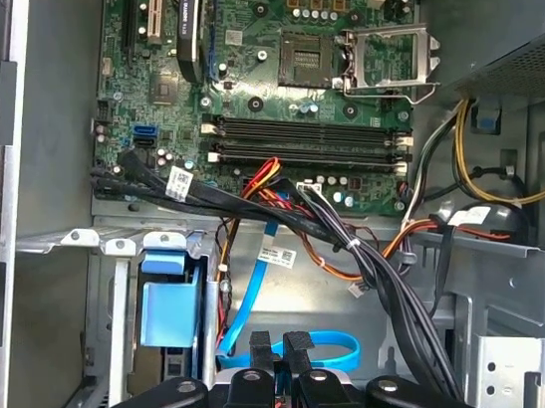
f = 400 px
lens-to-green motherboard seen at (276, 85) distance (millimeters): 308
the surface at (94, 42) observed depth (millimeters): 281
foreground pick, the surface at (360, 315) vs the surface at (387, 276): surface at (387, 276)
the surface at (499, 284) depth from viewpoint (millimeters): 212
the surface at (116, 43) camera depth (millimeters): 293
